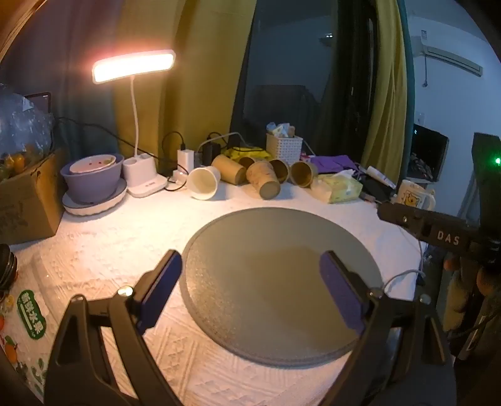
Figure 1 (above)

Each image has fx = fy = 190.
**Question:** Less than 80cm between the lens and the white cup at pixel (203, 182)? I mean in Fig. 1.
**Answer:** yes

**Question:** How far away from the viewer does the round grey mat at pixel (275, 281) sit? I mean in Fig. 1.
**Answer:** Approximately 24cm.

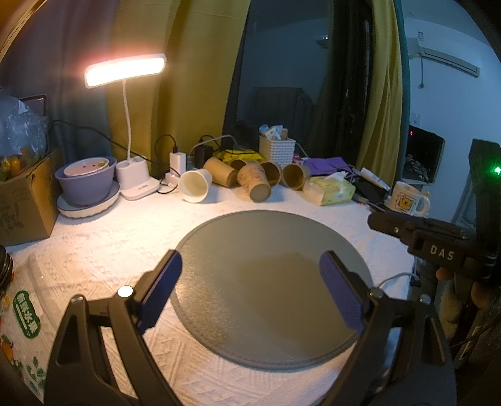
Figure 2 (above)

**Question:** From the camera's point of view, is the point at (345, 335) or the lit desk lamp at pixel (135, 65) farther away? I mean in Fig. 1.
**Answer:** I'd go with the lit desk lamp at pixel (135, 65).

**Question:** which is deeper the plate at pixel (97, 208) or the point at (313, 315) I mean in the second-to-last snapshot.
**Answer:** The plate at pixel (97, 208), by depth.

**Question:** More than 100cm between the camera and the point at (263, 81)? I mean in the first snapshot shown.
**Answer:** no

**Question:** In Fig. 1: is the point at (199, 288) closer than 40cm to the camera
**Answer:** yes

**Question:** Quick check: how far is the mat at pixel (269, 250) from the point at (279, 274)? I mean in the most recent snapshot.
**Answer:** Estimated: 5cm.

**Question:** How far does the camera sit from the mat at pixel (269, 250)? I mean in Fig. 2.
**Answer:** Looks like 30cm.

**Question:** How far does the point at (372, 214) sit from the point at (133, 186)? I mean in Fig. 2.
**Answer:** It's about 49cm.

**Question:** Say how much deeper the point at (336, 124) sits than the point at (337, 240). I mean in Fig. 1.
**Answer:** 76cm.

